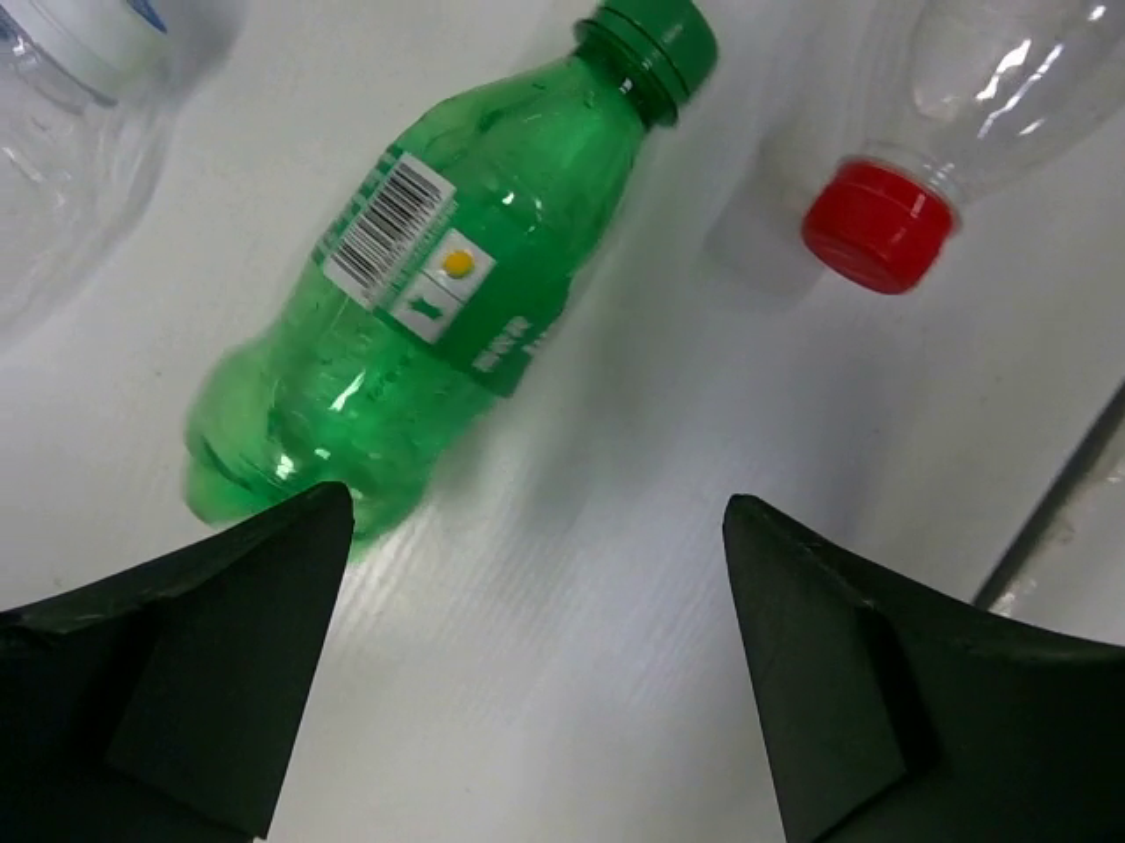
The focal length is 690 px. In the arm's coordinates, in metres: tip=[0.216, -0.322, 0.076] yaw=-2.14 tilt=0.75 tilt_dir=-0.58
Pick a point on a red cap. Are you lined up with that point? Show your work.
Red cap: at (876, 227)
Going straight down, the gripper lands at: (541, 456)
Gap right in the image ≈ 0.077 m
Gap up in the image ≈ 0.061 m
Image right, in the arm's axes = (cos(yaw), sin(yaw)) = (cos(-2.14), sin(-2.14)) = (-0.539, -0.842)
Image up, in the arm's axes = (-sin(yaw), cos(yaw)) = (0.842, -0.539)
Move = gap right × image right + gap up × image up = 0.077 × (-0.539, -0.842) + 0.061 × (0.842, -0.539) = (0.010, -0.098) m
New position = tip + move = (0.216, -0.322) + (0.010, -0.098) = (0.226, -0.420) m
Length of the move = √(0.010² + (-0.098)²) = 0.099 m
Lined up (within 0.02 m)? 0.099 ≥ 0.02, so no
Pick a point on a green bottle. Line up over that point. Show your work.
Green bottle: at (419, 315)
Going straight down, the gripper lands at: (541, 456)
Gap right in the image ≈ -0.024 m
Gap up in the image ≈ 0.040 m
Image right, in the arm's axes = (cos(yaw), sin(yaw)) = (cos(-2.14), sin(-2.14)) = (-0.539, -0.842)
Image up, in the arm's axes = (-sin(yaw), cos(yaw)) = (0.842, -0.539)
Move = gap right × image right + gap up × image up = -0.024 × (-0.539, -0.842) + 0.040 × (0.842, -0.539) = (0.047, -0.001) m
New position = tip + move = (0.216, -0.322) + (0.047, -0.001) = (0.263, -0.323) m
Length of the move = √(0.047² + (-0.001)²) = 0.047 m
Lined up before the move (within 0.02 m)? 0.047 ≥ 0.02, so no
